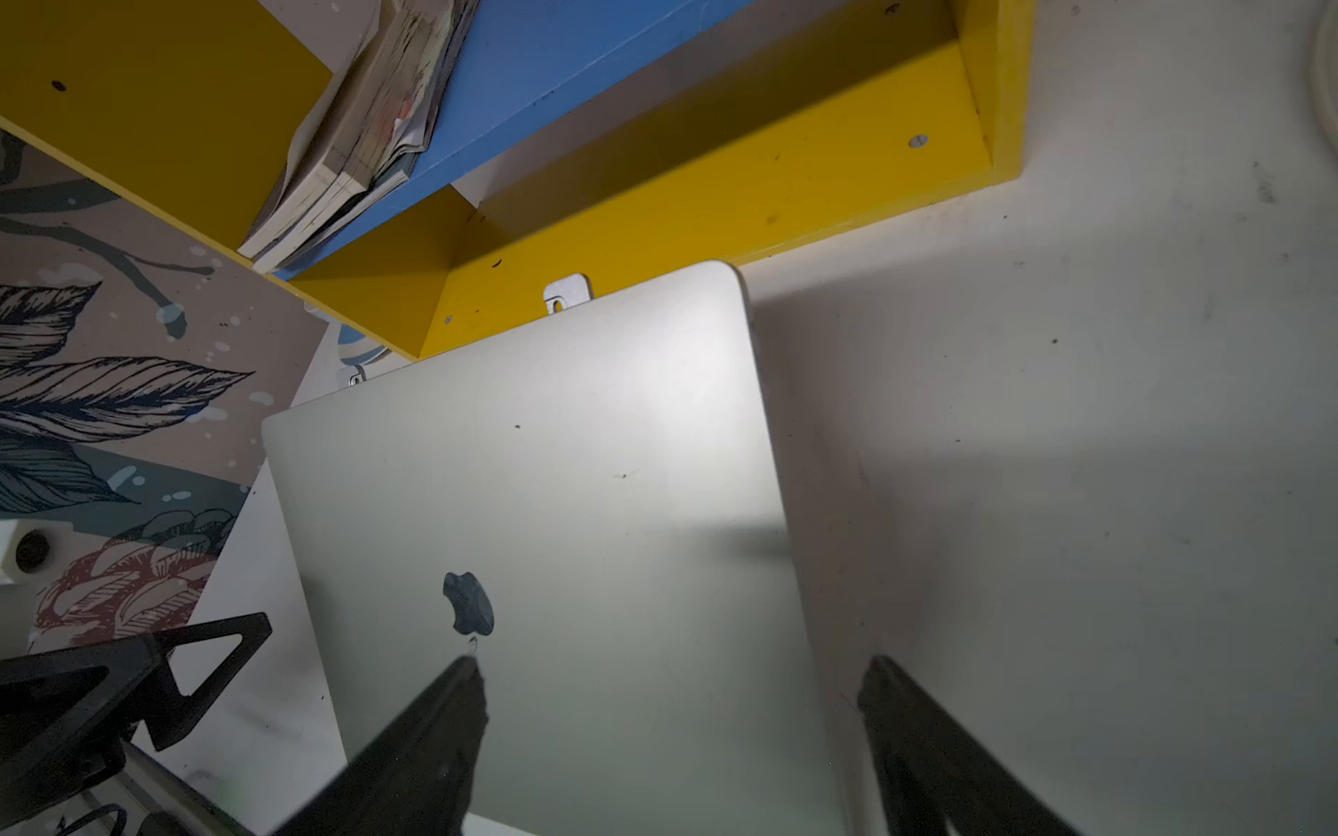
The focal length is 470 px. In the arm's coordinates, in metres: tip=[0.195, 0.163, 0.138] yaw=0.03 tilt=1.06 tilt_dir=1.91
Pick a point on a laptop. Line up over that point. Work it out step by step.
Laptop: pixel (532, 494)
Where the gripper would land: (784, 688)
Gap right in the image ≈ -0.084 m
Gap up in the image ≈ 0.063 m
Image right, in the arm's axes = (cos(yaw), sin(yaw)) = (cos(0.03), sin(0.03)) = (1.000, 0.030)
Image up, in the arm's axes = (-sin(yaw), cos(yaw)) = (-0.030, 1.000)
Move = gap right × image right + gap up × image up = -0.084 × (1.000, 0.030) + 0.063 × (-0.030, 1.000) = (-0.086, 0.060) m
New position = tip + move = (0.195, 0.163) + (-0.086, 0.060) = (0.109, 0.223) m
Length of the move = √((-0.086)² + 0.060²) = 0.105 m
Lined up before moving (within 0.02 m)? 0.105 ≥ 0.02, so no
